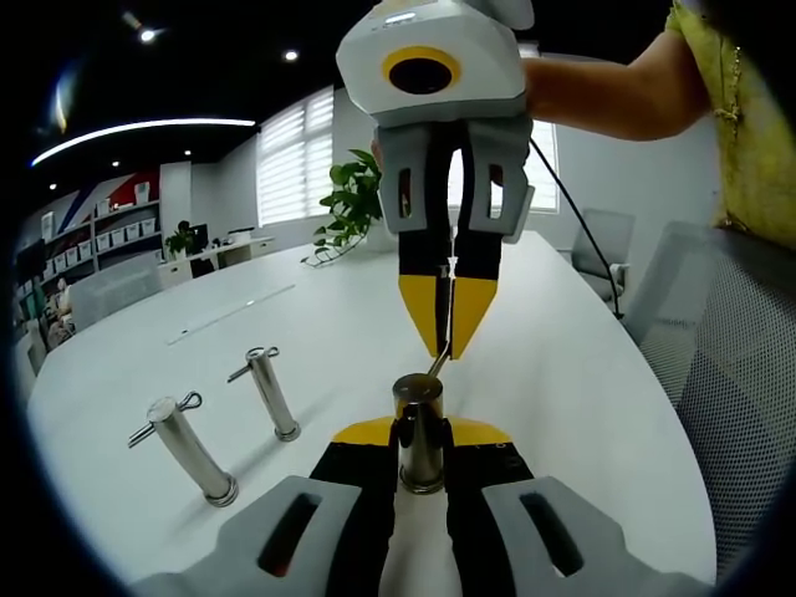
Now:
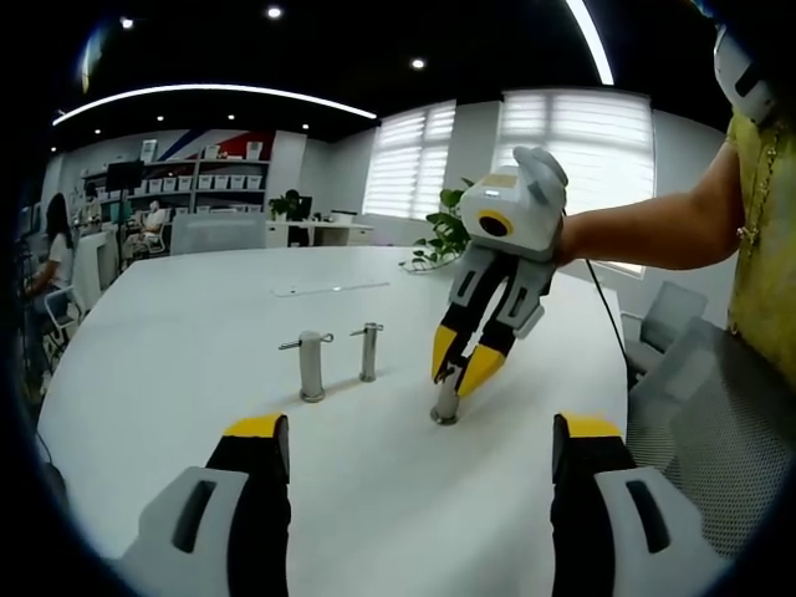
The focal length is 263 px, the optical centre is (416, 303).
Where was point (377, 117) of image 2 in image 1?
[256, 123]
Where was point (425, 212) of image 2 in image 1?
[321, 205]
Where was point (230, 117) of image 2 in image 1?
[115, 164]
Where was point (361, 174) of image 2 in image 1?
[250, 186]
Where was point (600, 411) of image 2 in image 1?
[611, 357]
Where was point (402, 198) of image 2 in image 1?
[295, 199]
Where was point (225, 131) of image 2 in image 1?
[113, 180]
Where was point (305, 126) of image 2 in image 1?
[187, 152]
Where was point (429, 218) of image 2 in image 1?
[324, 202]
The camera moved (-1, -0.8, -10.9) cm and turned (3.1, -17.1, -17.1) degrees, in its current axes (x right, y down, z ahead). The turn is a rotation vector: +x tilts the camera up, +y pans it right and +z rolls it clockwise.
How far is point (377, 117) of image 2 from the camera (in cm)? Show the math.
In image 1: (256, 123)
Lens distortion: too large to triangulate
Depth ~ 363.2 cm
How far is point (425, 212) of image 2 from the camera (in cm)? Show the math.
In image 1: (321, 205)
Lens distortion: too large to triangulate
Depth ~ 331.9 cm
